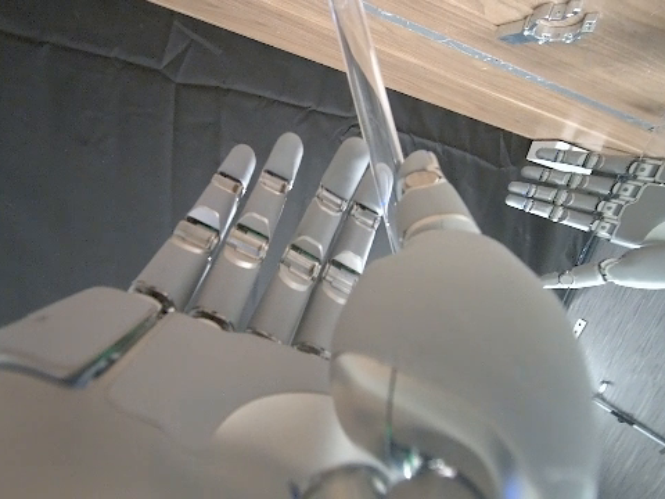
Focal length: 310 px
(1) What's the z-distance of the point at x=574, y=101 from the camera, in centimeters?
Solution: 55.8 cm.
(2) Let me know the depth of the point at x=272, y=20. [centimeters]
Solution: 49.0 cm.
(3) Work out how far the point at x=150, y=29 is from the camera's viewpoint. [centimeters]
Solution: 54.4 cm.
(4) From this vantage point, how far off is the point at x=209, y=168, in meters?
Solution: 0.640 m.
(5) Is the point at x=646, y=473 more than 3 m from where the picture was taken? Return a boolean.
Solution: False
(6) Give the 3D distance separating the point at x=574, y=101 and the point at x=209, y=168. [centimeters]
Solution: 66.1 cm.
